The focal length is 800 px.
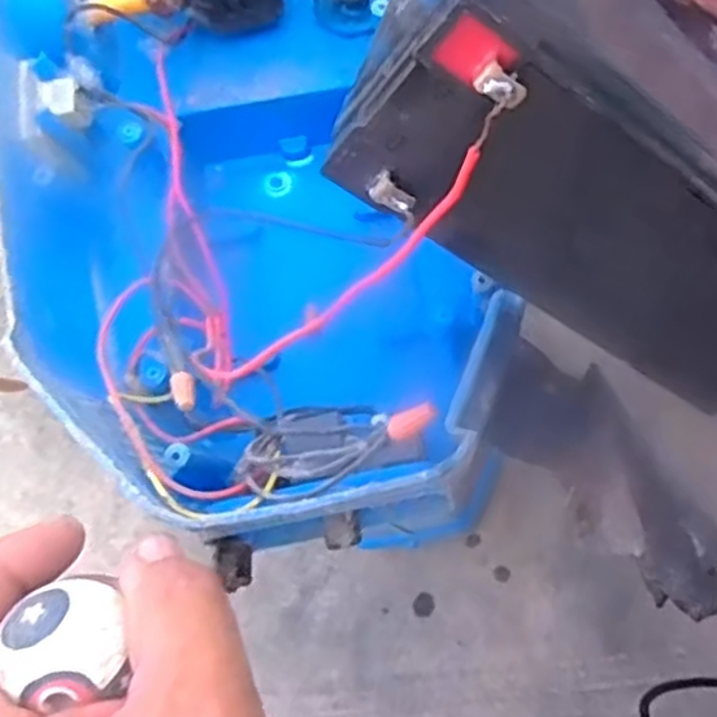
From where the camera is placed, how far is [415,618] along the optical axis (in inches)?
27.52

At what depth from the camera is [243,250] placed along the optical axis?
0.42 metres

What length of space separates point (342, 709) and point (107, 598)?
525 mm

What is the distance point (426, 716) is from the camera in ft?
2.24

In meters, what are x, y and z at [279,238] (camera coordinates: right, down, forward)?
(-0.039, -0.064, 0.426)

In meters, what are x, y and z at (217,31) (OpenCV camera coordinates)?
(-0.065, -0.158, 0.392)

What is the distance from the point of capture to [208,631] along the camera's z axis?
212 mm

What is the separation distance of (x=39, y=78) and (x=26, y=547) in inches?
8.14

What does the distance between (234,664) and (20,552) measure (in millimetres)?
66

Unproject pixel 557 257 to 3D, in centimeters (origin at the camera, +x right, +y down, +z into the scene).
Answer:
(5.4, -2.7, 20.8)

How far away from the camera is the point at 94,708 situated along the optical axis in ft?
0.69

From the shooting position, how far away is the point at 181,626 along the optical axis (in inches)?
8.34

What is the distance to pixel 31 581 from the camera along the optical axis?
0.23 metres

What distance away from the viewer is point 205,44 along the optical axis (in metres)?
0.39

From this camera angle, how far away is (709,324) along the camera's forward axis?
0.695ft
